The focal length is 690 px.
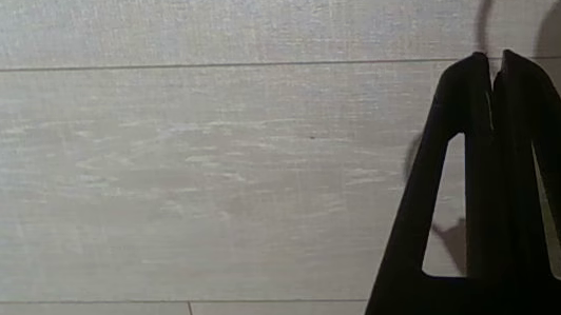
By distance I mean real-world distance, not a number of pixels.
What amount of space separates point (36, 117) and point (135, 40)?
0.324ft

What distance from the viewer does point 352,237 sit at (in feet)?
1.677

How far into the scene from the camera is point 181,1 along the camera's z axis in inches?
17.80

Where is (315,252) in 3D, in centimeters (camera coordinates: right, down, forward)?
(2.8, 6.9, 52.5)

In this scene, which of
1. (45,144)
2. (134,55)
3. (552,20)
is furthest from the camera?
(45,144)

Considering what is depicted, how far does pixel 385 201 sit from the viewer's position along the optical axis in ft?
1.604

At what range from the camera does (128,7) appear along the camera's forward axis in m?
0.463

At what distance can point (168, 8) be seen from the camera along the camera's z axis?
0.457 metres

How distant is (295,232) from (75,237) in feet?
0.551

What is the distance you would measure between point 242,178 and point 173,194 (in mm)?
53

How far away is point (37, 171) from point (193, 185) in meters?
0.113

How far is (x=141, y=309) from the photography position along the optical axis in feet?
1.933

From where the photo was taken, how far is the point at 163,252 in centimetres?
55.5

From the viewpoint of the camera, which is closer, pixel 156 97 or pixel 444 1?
pixel 444 1

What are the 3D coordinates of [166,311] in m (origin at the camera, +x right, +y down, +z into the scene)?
(-0.085, 0.119, 0.585)

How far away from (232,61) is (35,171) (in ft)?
0.579

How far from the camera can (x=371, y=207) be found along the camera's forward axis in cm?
49.4

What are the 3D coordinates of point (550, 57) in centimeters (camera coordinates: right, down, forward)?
(17.1, -6.4, 41.3)

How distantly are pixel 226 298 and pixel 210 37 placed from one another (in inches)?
8.43

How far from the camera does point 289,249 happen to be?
1.735 ft

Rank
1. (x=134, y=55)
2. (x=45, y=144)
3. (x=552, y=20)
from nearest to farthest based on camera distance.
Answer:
(x=552, y=20) < (x=134, y=55) < (x=45, y=144)
